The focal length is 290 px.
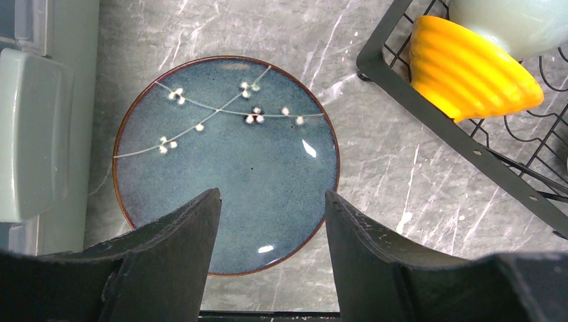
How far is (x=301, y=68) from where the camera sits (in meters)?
0.30

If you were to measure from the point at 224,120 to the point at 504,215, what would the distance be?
1.250ft

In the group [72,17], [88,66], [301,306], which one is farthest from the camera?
[301,306]

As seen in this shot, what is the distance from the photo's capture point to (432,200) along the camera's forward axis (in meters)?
0.35

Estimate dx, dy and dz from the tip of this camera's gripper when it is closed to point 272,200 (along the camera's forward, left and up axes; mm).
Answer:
(156, 5, -22)

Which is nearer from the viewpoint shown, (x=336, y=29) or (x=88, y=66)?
(x=88, y=66)

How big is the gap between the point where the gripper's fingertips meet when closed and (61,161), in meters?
0.13

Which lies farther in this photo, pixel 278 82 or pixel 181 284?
pixel 278 82

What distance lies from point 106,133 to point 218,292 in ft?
0.67

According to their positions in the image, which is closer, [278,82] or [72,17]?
[72,17]

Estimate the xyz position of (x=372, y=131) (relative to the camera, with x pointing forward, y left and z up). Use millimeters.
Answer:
(325, -100, 36)

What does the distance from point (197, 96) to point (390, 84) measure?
0.18 meters

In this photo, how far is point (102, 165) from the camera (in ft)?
0.91

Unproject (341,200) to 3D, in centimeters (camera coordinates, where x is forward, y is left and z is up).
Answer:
(12.4, -2.5, -1.6)

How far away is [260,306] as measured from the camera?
33.4 cm

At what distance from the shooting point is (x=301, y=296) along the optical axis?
0.34m

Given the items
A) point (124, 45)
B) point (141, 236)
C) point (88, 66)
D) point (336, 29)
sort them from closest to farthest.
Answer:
point (141, 236) → point (88, 66) → point (124, 45) → point (336, 29)

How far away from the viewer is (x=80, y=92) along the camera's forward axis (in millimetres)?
219

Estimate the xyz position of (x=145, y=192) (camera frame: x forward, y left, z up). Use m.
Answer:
(0.272, 0.131, -0.028)

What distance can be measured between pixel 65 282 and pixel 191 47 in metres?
0.27

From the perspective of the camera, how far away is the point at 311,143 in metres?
0.29

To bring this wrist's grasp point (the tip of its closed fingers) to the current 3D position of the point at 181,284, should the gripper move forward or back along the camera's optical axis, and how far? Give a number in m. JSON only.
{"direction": "back", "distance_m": 0.055}

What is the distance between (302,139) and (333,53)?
98 mm

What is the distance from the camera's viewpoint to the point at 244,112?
0.933ft

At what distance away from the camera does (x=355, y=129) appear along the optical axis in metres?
0.32

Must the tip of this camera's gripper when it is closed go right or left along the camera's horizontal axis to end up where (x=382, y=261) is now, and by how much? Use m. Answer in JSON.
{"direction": "right", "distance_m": 0.028}

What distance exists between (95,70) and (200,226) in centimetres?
21.8
